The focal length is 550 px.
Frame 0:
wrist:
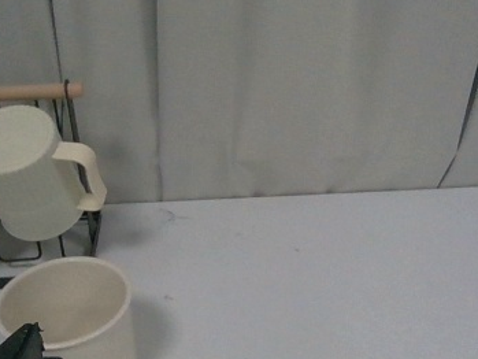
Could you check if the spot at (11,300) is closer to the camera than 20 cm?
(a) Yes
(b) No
b
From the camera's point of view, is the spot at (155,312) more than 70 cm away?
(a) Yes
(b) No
b
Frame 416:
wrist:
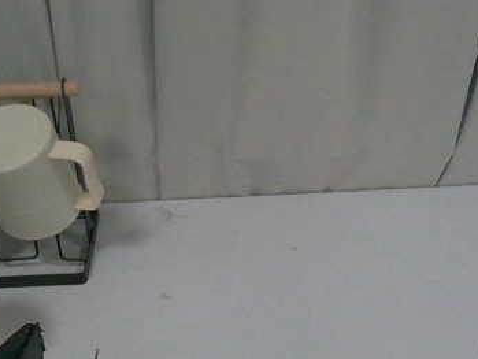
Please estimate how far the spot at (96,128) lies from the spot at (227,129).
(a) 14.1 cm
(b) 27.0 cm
a
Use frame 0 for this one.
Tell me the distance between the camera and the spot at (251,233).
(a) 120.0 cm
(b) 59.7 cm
b
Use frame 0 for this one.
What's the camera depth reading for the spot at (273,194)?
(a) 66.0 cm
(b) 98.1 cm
a
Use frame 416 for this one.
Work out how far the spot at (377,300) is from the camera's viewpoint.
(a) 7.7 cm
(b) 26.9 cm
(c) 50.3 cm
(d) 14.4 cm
c
